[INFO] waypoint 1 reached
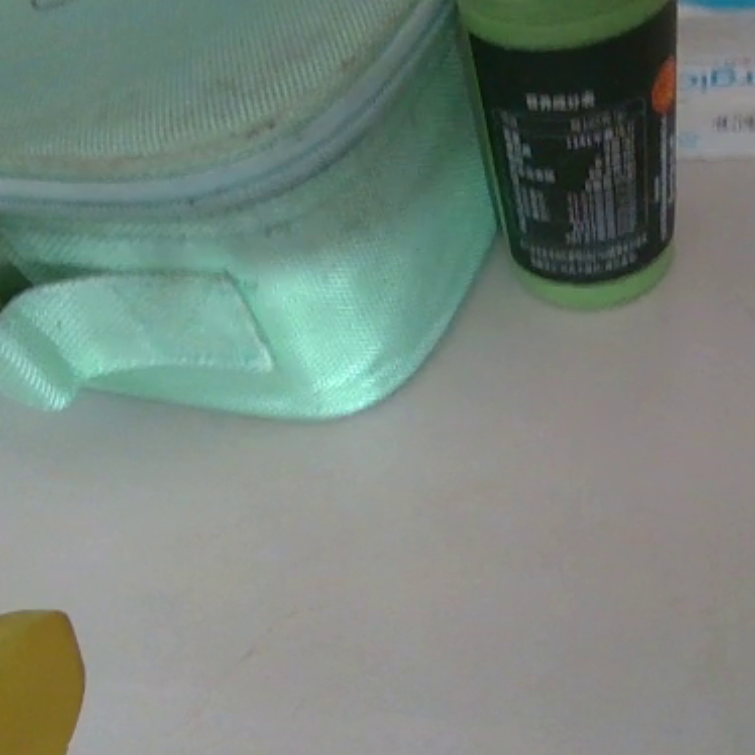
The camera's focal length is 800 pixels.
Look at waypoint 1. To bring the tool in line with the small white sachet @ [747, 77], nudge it right.
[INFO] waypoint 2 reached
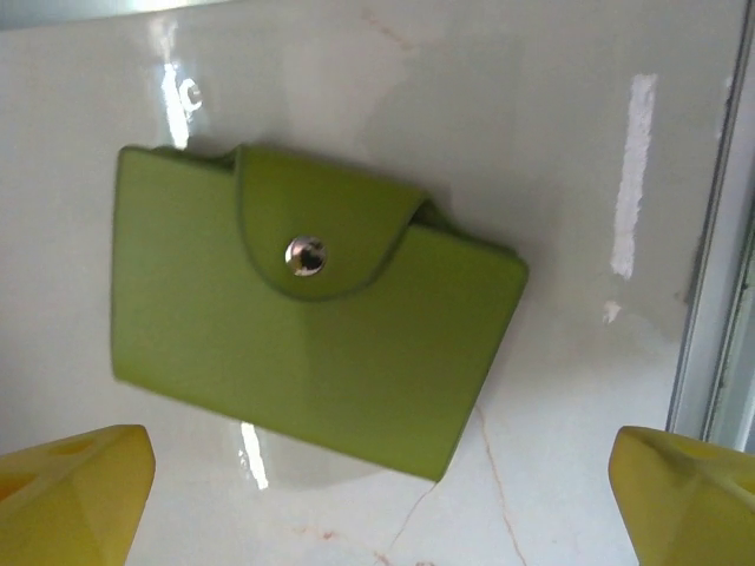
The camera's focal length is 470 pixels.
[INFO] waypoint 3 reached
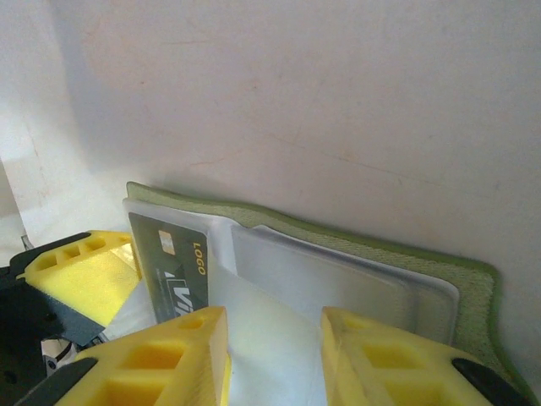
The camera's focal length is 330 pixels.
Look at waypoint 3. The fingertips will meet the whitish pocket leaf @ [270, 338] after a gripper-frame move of 0.1 centimeters to the left, 3.5 centimeters down and 2.4 centimeters forward.
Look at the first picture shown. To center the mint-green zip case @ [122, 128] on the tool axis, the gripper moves 7.3 centimeters to the left and 4.3 centimeters up.
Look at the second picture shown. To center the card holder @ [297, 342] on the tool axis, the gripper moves 2.3 centimeters to the left and 0.2 centimeters up.
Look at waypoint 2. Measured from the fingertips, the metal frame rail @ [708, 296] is 9.6 centimeters away.
